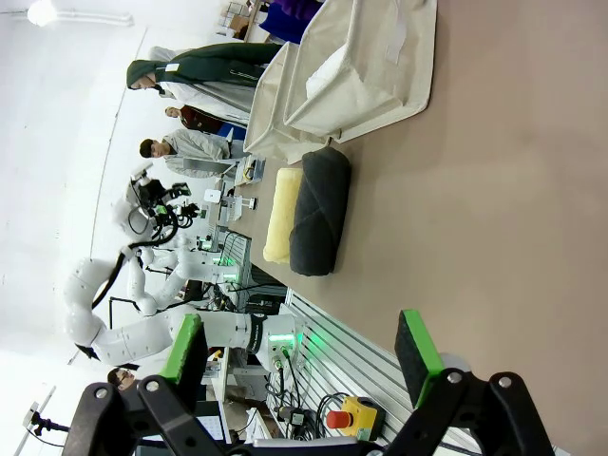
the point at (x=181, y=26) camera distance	4.7 m
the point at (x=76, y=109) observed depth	4.3 m
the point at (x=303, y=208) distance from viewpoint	0.6 m
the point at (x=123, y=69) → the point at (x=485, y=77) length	5.8 m
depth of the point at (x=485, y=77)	0.3 m
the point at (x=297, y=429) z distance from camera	0.9 m
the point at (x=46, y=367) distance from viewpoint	3.4 m
